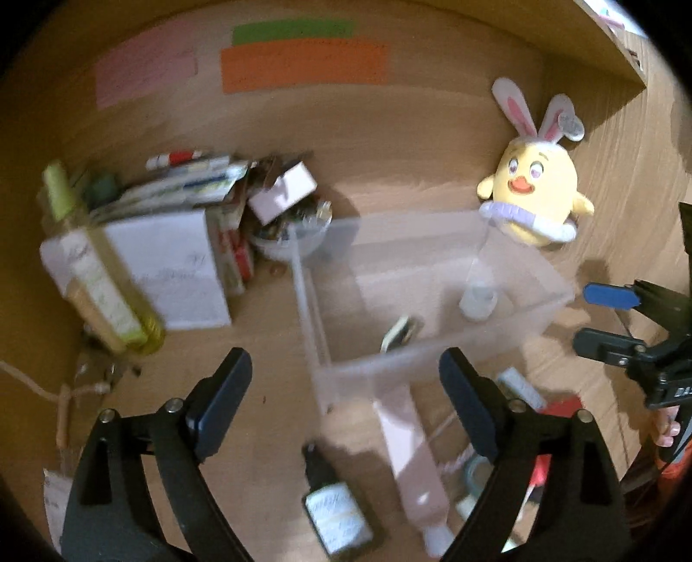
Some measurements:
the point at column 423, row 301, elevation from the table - 0.0 in
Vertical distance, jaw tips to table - 3.9 in
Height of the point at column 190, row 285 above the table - 2.3 in
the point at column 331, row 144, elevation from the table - 4.9 in
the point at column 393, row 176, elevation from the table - 2.8 in
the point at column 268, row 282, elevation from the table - 0.0 in
